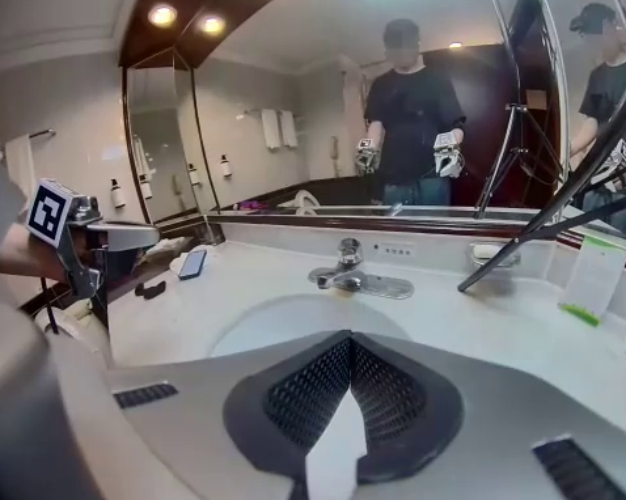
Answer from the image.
Would you say the surface at <434, 203> or the surface at <287, 130> is farther from the camera?
Answer: the surface at <287, 130>
So how far away from us is the surface at <350, 67> in this picture? A rough figure will do. Don't use digits.
Answer: one hundred forty centimetres
I want to know how far the surface at <199, 340> is from the camera. A rough figure will do. Don't use digits.
Answer: thirty-nine centimetres
In three-dimensional space, how far apart are the surface at <381, 67> and the surface at <350, 67>? A rough figure will do. Don't use digits.
Answer: thirty-one centimetres
Range to the surface at <432, 261>? A rough figure will do. Don't use digits.
Answer: forty centimetres
what depth is the surface at <189, 266> at
A rough figure will do. Don't use digits.
Answer: seventy-one centimetres
From the camera, how far is the surface at <381, 67>? A rough figure will do. Don't use digits.
Answer: one hundred thirty-five centimetres
